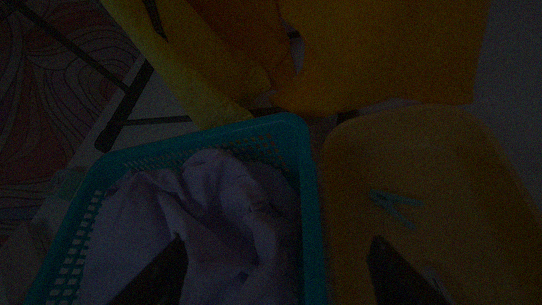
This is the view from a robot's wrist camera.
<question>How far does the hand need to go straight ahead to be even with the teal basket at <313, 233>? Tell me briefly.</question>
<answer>Roughly 7 centimetres ahead of the tips.</answer>
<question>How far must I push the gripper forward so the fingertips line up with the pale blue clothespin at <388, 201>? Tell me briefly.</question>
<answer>14 centimetres from the fingertips.</answer>
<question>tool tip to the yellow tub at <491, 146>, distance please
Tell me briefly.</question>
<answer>I estimate 23 centimetres.</answer>
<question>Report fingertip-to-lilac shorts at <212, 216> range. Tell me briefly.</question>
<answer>19 centimetres, roughly.</answer>
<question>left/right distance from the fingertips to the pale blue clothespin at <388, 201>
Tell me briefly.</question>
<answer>13 centimetres right, approximately.</answer>
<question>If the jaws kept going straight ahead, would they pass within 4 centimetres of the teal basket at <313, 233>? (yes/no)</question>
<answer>No</answer>
